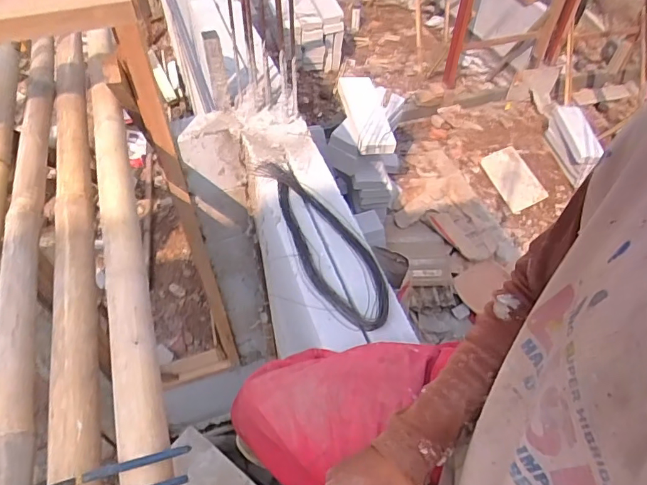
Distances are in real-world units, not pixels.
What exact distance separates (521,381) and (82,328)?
1.959 ft

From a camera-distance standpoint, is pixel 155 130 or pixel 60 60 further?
pixel 60 60

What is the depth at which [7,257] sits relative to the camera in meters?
0.778

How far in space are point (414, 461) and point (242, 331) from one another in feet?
5.257

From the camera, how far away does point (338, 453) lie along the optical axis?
1.927ft

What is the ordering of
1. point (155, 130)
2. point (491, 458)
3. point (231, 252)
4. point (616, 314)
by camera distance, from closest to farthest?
point (616, 314) → point (491, 458) → point (155, 130) → point (231, 252)

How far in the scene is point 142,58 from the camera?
3.019ft

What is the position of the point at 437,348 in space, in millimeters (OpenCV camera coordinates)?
(161, 150, 660)

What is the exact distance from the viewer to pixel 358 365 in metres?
0.655

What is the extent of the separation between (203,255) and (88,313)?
2.536 feet

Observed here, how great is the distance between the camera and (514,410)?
38.6 cm

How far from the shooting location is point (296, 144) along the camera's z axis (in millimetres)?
1084

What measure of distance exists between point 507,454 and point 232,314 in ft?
4.937

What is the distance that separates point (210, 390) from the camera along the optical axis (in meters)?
2.506

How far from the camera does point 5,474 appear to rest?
1.815ft

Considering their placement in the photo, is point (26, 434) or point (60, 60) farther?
point (60, 60)

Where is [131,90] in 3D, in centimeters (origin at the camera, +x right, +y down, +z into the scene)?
(-40.1, -31.8, 97.3)

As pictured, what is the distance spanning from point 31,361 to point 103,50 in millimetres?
835

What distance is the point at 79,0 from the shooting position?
2.711 ft

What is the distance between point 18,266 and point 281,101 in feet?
2.162

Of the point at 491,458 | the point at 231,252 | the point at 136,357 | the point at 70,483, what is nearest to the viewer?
the point at 491,458

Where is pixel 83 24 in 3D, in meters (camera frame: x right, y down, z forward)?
(-0.442, -0.402, 0.858)

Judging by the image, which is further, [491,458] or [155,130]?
[155,130]
